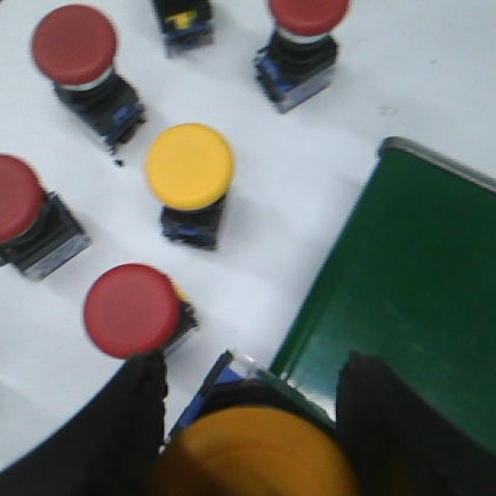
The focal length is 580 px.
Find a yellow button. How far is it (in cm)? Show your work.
Position in the image: (189, 161)
Endpoints: (146, 166), (233, 166)
Size in pixels = 233 - 146 = 87 px
Real size ≈ 3.7 cm
Distance = focal length × real size / size in pixels = 580 × 3.7 / 87 = 24.7 cm
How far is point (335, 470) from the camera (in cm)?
10.1
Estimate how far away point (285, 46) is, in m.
0.284
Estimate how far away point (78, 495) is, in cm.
7.1
